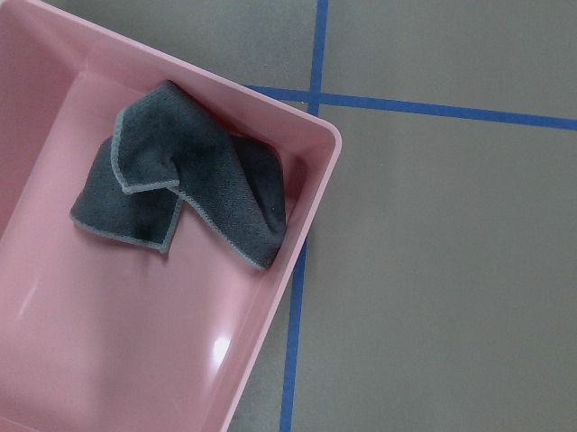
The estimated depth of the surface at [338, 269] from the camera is 38 cm.
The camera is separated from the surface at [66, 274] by 36 cm.
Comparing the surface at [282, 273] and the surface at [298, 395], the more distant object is the surface at [298, 395].
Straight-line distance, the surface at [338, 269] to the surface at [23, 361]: 28 cm.
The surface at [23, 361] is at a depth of 35 cm.
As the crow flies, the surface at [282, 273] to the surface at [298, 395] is 15 cm.
